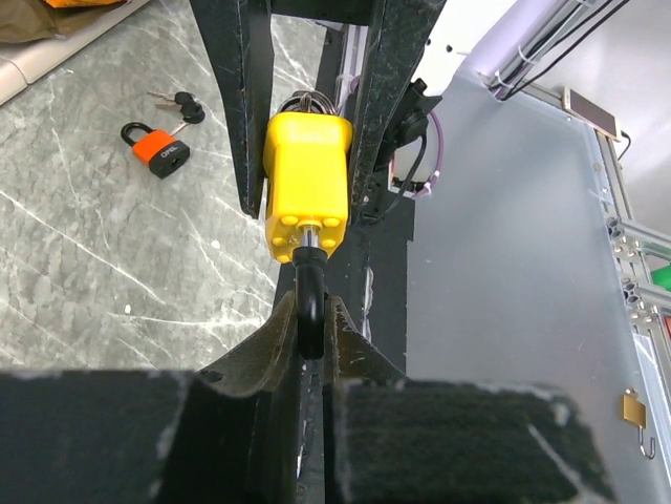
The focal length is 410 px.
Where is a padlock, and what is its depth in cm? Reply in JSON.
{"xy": [164, 152], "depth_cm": 43.2}
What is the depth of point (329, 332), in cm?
10.5
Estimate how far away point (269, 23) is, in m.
0.14
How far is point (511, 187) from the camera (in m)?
0.65
